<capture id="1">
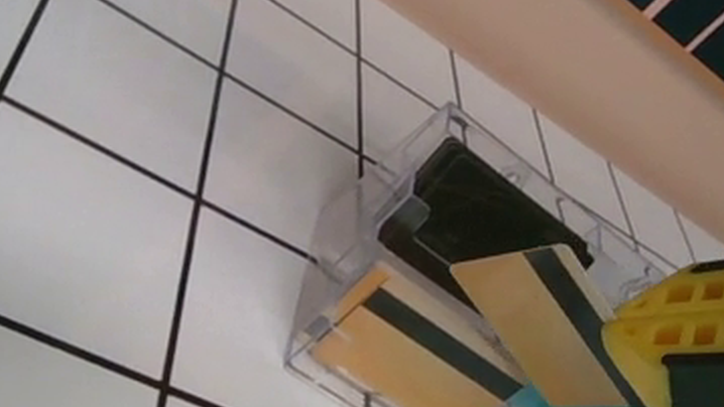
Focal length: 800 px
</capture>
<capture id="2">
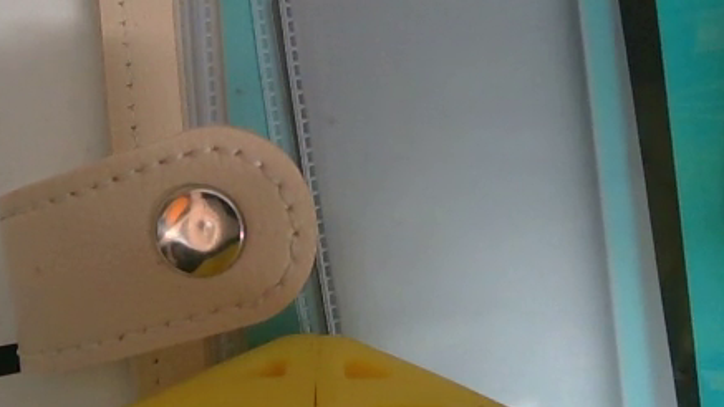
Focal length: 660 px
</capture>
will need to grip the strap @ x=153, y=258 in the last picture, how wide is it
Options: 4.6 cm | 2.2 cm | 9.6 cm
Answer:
2.2 cm
